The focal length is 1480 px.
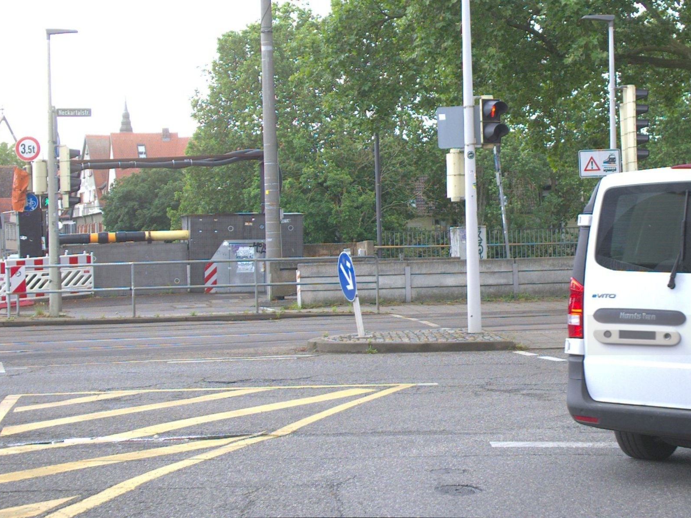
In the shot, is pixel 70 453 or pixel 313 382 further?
pixel 313 382

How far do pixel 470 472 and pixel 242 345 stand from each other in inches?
372

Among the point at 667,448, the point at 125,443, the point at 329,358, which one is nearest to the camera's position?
the point at 667,448

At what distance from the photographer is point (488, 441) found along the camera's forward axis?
35.0 feet

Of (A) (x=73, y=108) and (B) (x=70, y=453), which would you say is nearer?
(B) (x=70, y=453)

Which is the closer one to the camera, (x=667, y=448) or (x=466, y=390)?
(x=667, y=448)

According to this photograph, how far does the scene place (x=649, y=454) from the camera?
9245mm

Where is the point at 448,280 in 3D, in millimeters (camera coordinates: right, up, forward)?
(1959, -411, 28187)

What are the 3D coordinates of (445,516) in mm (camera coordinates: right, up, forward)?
(535, -1363, 7882)

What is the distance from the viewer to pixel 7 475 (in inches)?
364

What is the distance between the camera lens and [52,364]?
56.1 ft

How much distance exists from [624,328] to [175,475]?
2.90m

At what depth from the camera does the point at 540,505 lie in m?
8.14

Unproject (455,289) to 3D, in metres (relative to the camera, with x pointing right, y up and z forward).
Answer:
(2.10, -0.58, 28.26)

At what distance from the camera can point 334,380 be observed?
14435 millimetres

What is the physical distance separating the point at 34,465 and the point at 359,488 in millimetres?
2256

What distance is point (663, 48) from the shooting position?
39166mm

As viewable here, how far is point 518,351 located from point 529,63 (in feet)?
68.4

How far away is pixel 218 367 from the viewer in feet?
52.7

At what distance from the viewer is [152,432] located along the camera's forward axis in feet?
36.6

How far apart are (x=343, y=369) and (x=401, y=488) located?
6.75 m

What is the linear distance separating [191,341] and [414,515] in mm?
11822

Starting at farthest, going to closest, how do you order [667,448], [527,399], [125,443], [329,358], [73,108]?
1. [73,108]
2. [329,358]
3. [527,399]
4. [125,443]
5. [667,448]
